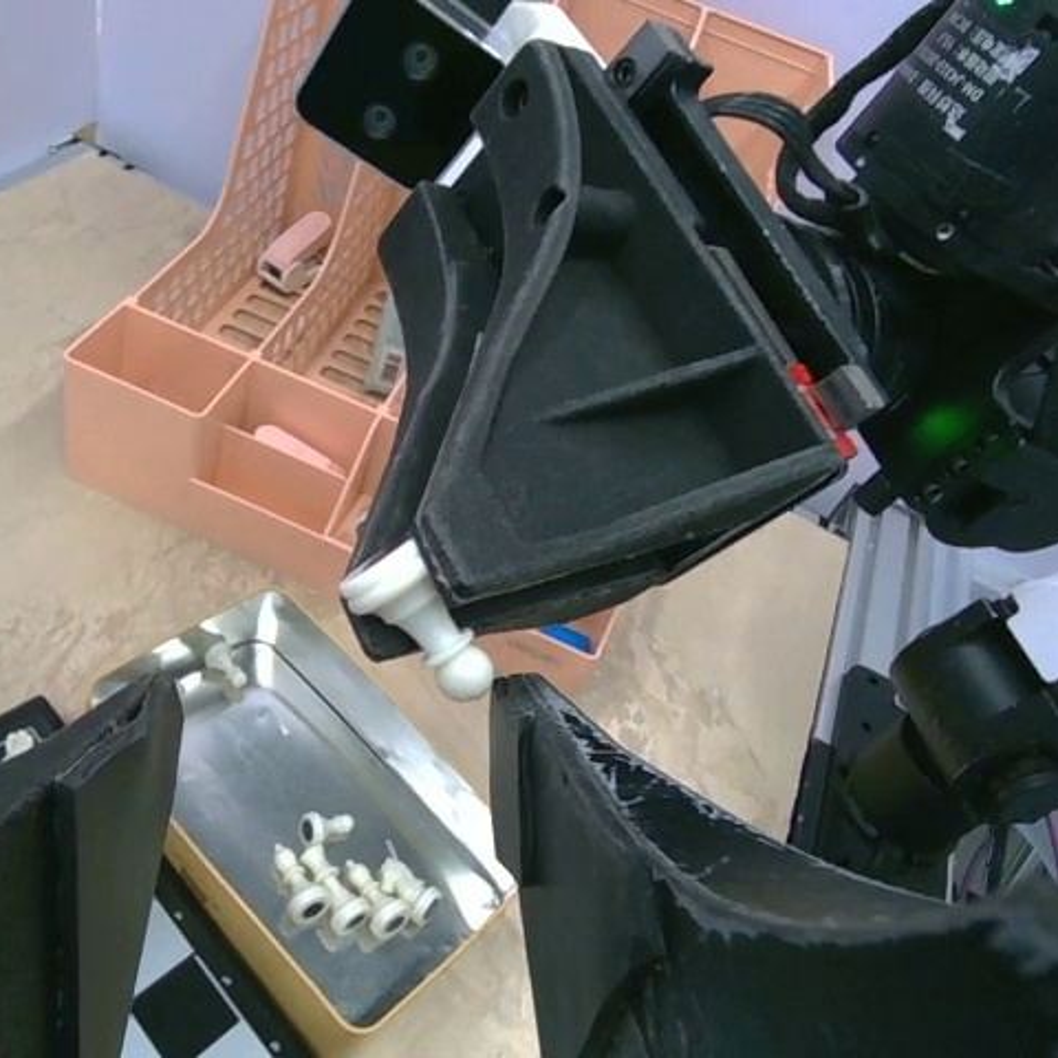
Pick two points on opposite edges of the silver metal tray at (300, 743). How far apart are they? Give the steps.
Real size ≈ 19.5 cm
Edge pixels: (178, 637), (451, 955)
Apparent size = √((451 − 178)² + (955 − 637)²) = 419 px
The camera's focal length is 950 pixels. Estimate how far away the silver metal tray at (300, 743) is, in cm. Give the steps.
Distance from the camera = focal length × real size ÷ apparent size = 950 × 19.5 ÷ 419 = 44.2 cm
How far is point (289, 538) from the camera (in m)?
0.53
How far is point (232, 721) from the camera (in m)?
0.47
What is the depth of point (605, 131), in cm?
18.0
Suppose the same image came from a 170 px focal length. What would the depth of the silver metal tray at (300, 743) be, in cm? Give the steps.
Distance from the camera = focal length × real size ÷ apparent size = 170 × 19.5 ÷ 419 = 7.9 cm
